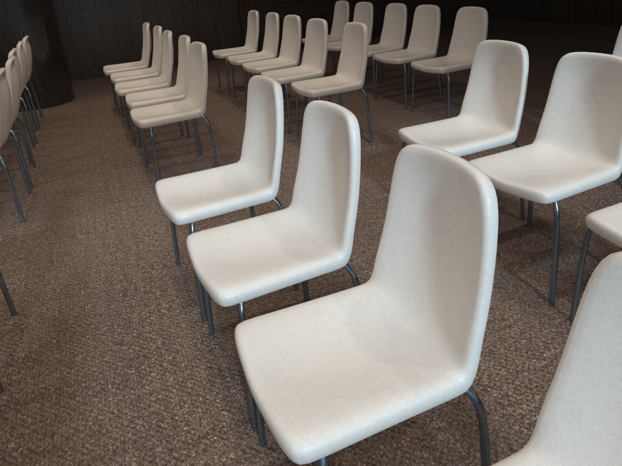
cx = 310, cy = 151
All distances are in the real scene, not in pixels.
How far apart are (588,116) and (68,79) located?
595 cm

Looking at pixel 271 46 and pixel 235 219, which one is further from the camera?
pixel 271 46

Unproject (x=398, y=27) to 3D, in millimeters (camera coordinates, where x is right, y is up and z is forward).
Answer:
(923, 1305, 5600)

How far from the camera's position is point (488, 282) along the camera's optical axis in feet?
3.66

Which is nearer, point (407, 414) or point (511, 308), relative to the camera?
point (407, 414)

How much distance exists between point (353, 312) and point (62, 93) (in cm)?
597

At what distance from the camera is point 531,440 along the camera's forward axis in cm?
97

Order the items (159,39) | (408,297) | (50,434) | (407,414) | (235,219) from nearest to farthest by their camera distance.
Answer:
(407,414), (408,297), (50,434), (235,219), (159,39)

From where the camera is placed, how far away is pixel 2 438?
1.69 meters

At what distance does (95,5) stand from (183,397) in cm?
722

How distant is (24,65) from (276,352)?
448 centimetres

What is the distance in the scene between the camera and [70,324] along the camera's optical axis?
2229 mm

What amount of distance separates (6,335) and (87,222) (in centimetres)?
103

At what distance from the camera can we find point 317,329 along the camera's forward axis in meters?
1.36

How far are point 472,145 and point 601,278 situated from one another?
1.74 metres

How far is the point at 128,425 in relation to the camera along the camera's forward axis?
1697 millimetres

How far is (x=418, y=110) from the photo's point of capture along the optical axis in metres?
4.90

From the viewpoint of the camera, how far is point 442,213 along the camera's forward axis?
4.26ft

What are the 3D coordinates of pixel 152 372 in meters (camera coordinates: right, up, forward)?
(-0.57, -0.80, 1.92)

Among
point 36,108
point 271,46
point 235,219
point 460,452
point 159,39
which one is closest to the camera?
point 460,452

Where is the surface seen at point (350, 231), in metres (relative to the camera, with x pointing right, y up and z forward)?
(0.12, -0.25, 1.66)

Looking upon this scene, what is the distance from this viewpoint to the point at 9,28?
5.90m
